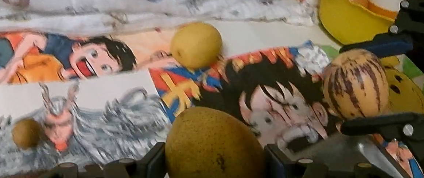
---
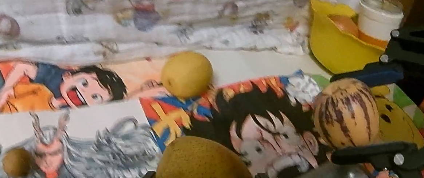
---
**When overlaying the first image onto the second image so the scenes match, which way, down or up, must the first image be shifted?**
Down.

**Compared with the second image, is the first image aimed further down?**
Yes.

